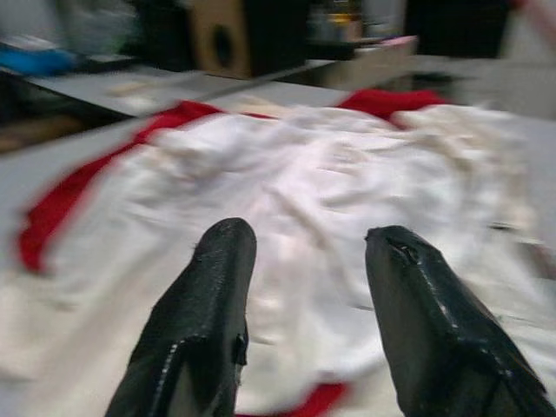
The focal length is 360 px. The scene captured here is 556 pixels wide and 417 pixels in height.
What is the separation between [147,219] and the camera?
0.240 m

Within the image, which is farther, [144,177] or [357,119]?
[357,119]

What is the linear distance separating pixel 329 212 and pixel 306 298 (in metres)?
0.061

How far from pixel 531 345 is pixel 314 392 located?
14.6 centimetres

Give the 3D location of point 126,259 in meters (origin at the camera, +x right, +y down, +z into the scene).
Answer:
(-0.104, 0.034, 0.240)

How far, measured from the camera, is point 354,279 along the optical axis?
0.767ft

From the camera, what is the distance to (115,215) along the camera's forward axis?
0.248 metres

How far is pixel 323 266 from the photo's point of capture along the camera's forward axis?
23.2 centimetres

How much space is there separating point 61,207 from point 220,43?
78.5cm

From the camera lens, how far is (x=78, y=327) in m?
0.232

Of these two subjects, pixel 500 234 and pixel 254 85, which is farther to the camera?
pixel 254 85

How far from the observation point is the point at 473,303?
0.065 meters

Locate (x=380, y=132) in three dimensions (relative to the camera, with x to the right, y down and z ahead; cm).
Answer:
(9.9, -7.5, 35.0)

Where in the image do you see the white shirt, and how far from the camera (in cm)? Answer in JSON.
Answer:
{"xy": [295, 174], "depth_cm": 27.0}

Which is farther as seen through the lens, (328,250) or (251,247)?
(328,250)

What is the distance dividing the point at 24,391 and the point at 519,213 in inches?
16.12

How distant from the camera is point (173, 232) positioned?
0.230 m

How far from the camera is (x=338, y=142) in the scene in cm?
32.6
